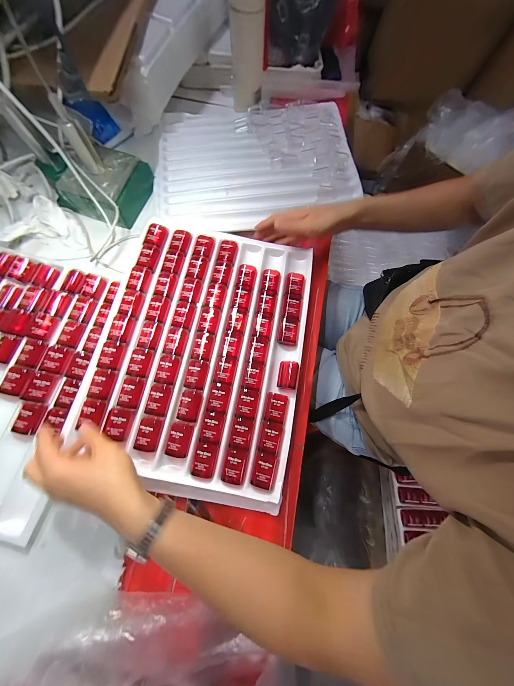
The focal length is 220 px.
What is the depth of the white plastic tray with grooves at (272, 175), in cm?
44.7
